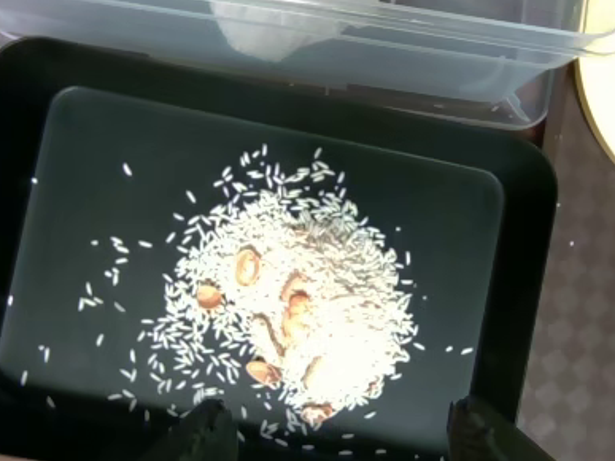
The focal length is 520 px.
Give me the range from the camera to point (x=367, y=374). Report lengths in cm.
27.0 centimetres

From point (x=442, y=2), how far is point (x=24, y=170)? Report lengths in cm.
23.6 centimetres

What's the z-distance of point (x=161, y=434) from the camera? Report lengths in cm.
26.9 centimetres

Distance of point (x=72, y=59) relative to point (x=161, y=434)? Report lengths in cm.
19.0 centimetres

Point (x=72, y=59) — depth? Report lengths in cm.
24.9 centimetres

